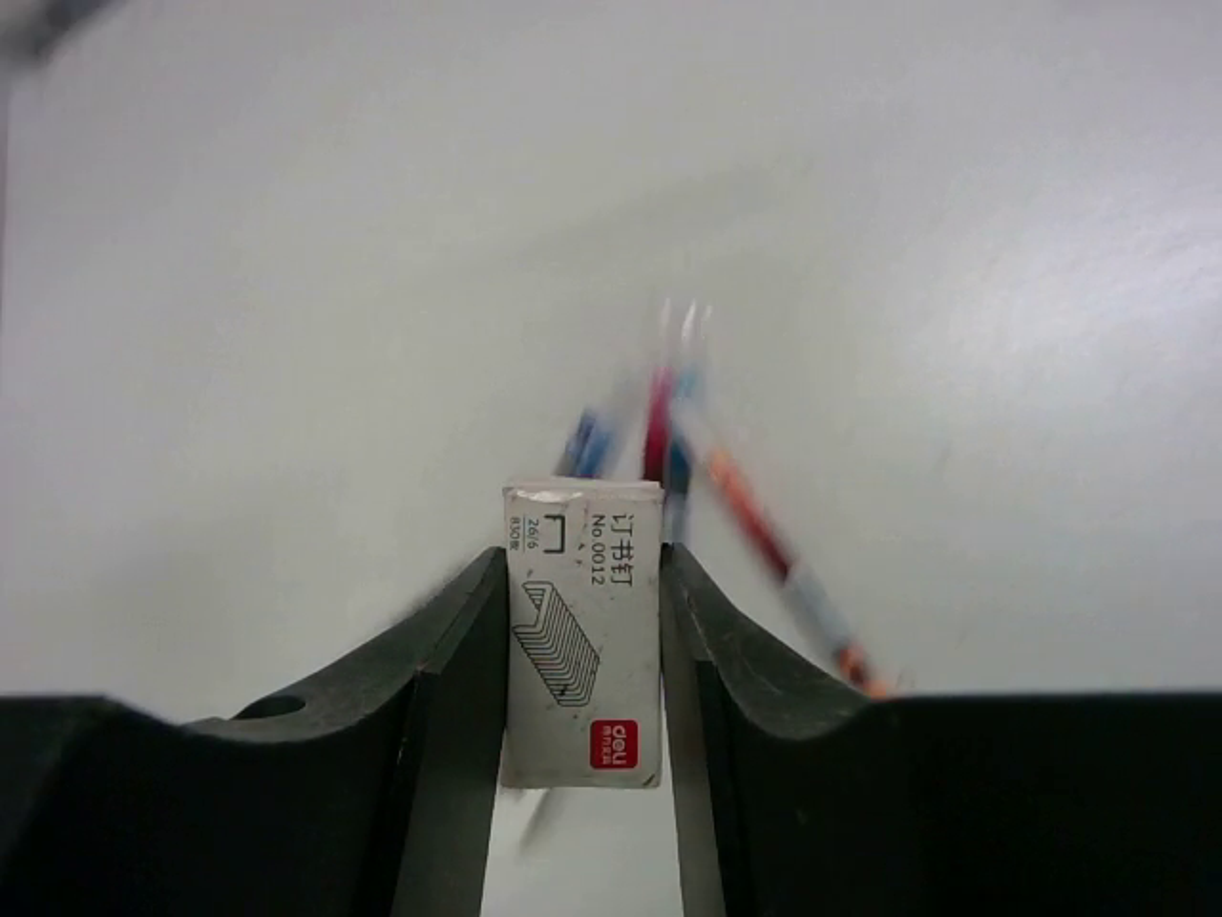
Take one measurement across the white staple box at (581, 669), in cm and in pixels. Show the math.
Real size: about 5.1 cm
Opposite edges: (581, 785), (583, 480)
Size in pixels = sqrt((583 - 581)^2 + (785 - 480)^2) = 305 px
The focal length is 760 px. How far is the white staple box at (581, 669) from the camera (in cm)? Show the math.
Depth = focal length * real size / size in pixels = 760 * 5.1 / 305 = 12.7 cm
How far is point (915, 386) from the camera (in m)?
0.284
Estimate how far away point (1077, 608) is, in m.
0.251
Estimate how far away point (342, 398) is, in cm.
42.1
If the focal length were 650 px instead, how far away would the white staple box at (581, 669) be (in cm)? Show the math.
Depth = focal length * real size / size in pixels = 650 * 5.1 / 305 = 10.9 cm
